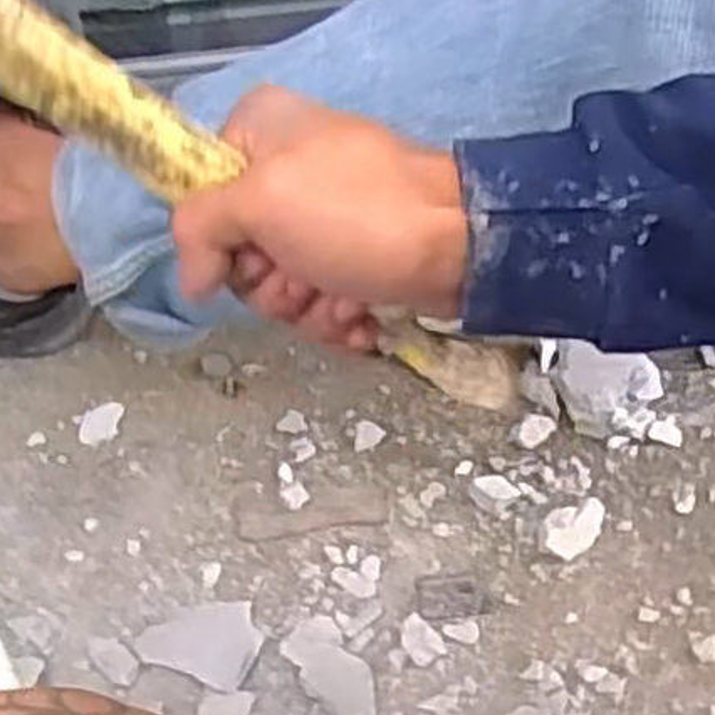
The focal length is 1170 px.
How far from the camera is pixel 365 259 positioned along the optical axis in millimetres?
343

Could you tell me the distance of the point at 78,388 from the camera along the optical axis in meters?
0.70

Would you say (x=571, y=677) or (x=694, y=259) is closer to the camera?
(x=694, y=259)

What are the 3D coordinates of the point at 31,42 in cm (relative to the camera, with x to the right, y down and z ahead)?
(-9.0, -8.6, 32.8)

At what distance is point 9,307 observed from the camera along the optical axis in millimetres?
668

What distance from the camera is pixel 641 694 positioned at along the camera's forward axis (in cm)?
56.1

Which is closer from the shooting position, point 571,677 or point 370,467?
point 571,677

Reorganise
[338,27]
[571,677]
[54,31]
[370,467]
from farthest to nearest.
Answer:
[370,467] → [571,677] → [338,27] → [54,31]

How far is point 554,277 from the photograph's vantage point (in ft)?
1.14

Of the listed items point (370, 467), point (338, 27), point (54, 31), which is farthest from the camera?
point (370, 467)

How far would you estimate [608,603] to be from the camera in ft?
1.96

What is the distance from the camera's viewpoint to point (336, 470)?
65.8 centimetres

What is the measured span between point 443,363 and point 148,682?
0.849 ft

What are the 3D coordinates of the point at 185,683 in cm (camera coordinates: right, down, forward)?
(-8.3, 15.8, 55.9)

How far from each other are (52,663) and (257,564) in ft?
0.38

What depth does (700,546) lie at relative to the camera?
2.033 feet

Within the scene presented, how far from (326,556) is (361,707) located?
9.4cm

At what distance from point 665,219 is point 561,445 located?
347 millimetres

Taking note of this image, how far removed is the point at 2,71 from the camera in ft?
1.09

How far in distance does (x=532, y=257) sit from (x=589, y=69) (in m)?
0.11

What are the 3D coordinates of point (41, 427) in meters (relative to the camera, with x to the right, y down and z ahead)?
(-0.186, 0.042, 0.686)

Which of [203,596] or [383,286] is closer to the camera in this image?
[383,286]

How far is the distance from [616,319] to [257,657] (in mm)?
293
